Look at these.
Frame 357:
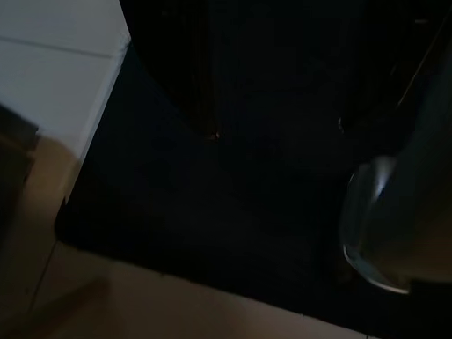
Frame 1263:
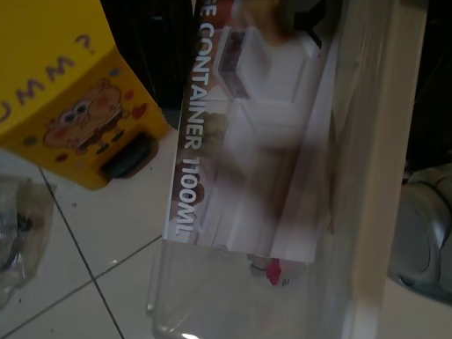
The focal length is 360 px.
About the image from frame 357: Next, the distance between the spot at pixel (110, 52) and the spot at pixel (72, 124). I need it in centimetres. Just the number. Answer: 15.6
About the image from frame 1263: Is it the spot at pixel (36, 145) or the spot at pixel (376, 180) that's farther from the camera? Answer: spot at pixel (36, 145)
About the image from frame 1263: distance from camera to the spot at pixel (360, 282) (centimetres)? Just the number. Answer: 6.0
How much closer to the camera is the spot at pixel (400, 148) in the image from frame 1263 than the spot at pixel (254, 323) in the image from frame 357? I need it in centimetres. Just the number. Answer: 51.4
